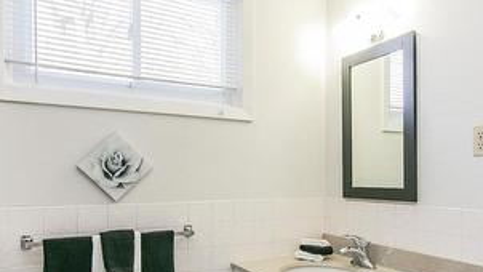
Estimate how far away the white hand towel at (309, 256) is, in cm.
197.9
